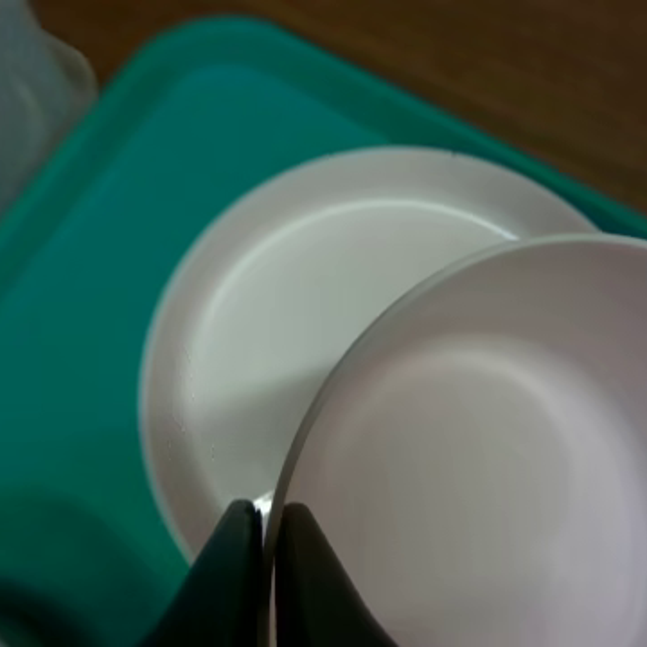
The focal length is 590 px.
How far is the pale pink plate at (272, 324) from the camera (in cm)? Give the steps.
Actual span ≈ 16.6 cm
Edge pixels: (141, 439), (483, 162)
Span in the image = √((483 − 141)² + (439 − 162)²) = 440 px
Distance from the camera = focal length × actual span / span in the image = 590 × 16.6 / 440 = 22.3 cm
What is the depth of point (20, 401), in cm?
23.2
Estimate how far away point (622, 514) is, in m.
0.137
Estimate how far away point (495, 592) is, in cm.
13.2
